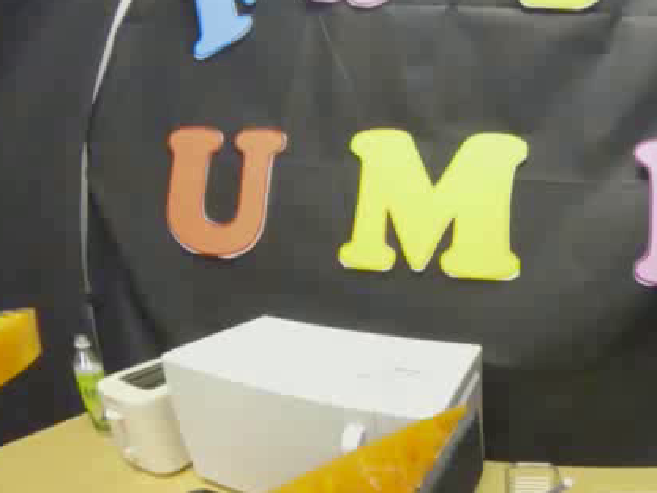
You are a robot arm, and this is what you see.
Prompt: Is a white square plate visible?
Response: no

Prompt: depth of pixel [345, 27]
Response: 40.8 inches or so.

Prompt: The microwave oven at pixel [316, 400] is how far from the camera? It may not be in the frame, in which case answer 'unknown'.
Response: I'd estimate 24.4 inches.

Prompt: Pixel [171, 291] — depth?
Response: Pixel [171, 291] sits about 48.7 inches away.

